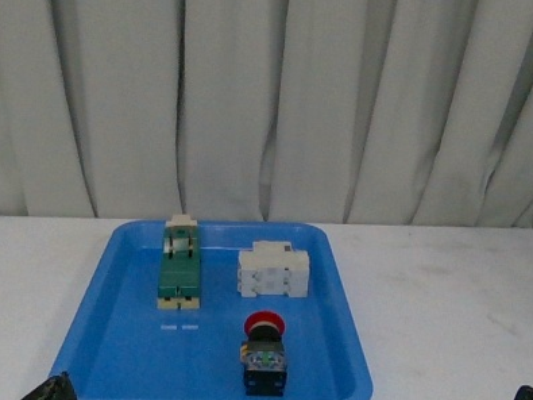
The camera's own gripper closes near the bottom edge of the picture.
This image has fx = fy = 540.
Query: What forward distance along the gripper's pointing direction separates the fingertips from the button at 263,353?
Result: 28.3 centimetres
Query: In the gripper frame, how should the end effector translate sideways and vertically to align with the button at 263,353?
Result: right 1.5 centimetres, down 22.3 centimetres
